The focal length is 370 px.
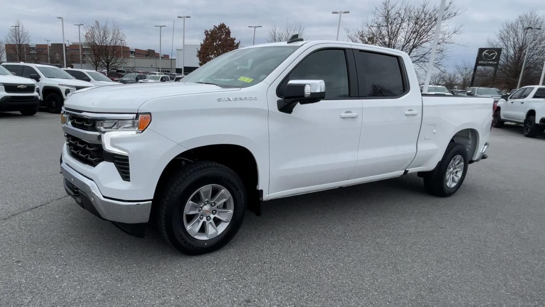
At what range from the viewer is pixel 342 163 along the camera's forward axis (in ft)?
12.6

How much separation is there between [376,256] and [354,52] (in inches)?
84.1

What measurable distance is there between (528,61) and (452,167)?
46.8m

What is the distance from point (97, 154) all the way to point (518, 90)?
54.5 feet

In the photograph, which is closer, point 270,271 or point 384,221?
point 270,271

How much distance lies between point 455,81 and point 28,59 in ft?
206

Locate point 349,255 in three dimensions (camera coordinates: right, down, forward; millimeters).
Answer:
(699, 925, 3355)

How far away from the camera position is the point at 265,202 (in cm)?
472

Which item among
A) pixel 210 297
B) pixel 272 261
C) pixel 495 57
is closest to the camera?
pixel 210 297

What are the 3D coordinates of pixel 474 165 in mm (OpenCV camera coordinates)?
(4276, 245, 7816)

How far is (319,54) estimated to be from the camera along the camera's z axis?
3696mm

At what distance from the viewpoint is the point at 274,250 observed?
3390 mm

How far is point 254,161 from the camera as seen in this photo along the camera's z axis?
3307mm

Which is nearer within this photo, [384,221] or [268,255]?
[268,255]

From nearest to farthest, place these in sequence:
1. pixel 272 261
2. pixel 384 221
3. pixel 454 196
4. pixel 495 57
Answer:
pixel 272 261 → pixel 384 221 → pixel 454 196 → pixel 495 57

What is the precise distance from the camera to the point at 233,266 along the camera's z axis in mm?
3074

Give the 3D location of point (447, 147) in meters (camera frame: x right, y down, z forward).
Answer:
(2.39, -0.08, 5.04)

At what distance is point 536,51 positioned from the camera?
41544 millimetres

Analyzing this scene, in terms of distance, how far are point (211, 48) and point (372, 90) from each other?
3908 centimetres

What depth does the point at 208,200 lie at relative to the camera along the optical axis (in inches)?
124

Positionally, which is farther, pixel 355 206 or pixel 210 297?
pixel 355 206

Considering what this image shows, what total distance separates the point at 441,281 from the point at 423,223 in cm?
130

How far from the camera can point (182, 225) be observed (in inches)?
119
